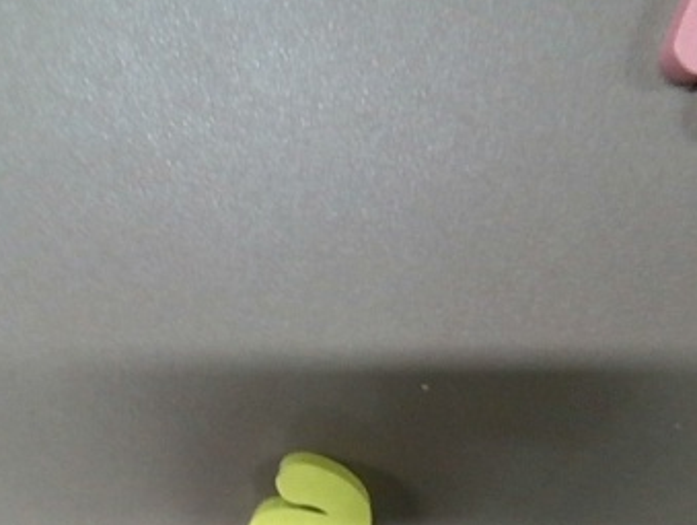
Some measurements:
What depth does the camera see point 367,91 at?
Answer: Approximately 14.7 cm.
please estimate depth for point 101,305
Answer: It's 14.9 cm away.
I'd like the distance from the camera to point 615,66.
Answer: 14.6 cm from the camera.
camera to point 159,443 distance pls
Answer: It's about 15.0 cm away.
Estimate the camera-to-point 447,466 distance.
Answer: Point 447,466 sits about 14.9 cm away.
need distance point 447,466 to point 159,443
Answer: ~5.5 cm
